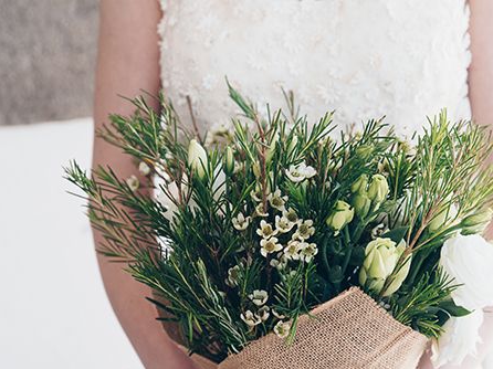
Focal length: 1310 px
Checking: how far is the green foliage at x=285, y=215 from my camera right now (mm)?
1163mm
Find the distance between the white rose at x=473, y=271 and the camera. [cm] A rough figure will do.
116cm
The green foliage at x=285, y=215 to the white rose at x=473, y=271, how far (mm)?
174mm
